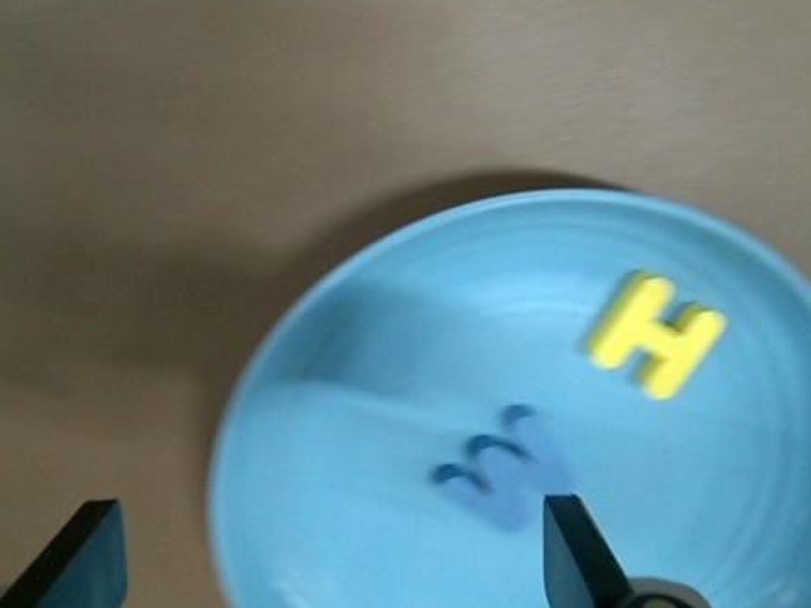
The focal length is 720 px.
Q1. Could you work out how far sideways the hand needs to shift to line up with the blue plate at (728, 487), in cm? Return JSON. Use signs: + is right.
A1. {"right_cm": 12.6}

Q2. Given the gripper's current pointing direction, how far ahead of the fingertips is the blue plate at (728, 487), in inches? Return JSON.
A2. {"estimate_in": 2.6}

